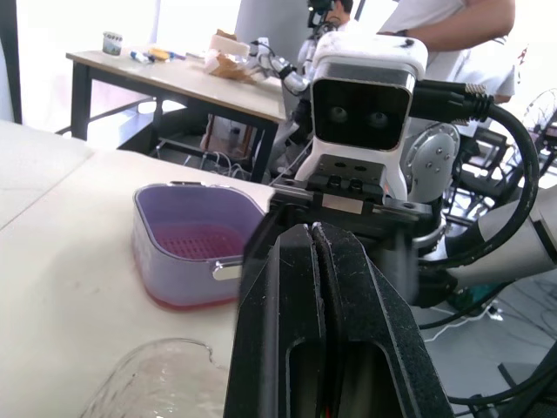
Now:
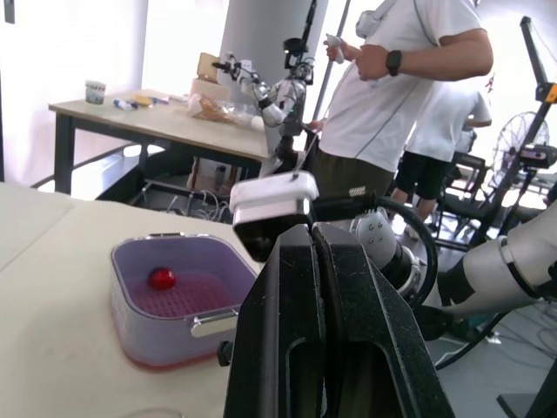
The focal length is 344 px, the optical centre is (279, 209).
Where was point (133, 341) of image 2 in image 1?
[156, 280]
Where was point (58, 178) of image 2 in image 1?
[75, 129]
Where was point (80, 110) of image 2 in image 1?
[97, 60]
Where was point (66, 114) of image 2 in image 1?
[83, 63]
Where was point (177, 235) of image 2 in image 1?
[198, 184]
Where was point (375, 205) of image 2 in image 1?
moved
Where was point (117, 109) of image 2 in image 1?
[134, 61]
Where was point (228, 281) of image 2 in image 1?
[247, 232]
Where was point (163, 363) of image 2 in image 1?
[184, 304]
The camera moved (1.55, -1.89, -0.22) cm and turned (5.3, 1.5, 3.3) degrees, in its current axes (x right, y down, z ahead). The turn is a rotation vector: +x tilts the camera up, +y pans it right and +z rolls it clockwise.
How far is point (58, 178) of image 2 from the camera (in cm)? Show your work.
Match in image 1: (75, 129)
Lens distortion: small
With the camera's turn undone = (75, 129) rotated by (-5.3, -1.5, -3.3) degrees = (63, 173)
Shift in x = 63 - 58 = 5 px, too small to triangulate
Depth by eye ≈ 120.8 cm
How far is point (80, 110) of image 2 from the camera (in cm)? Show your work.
Match in image 1: (97, 60)
Lens distortion: small
With the camera's turn undone = (97, 60) rotated by (-5.3, -1.5, -3.3) degrees = (84, 105)
Shift in y = 105 - 110 = -5 px, too small to triangulate
Depth by eye ≈ 116.0 cm
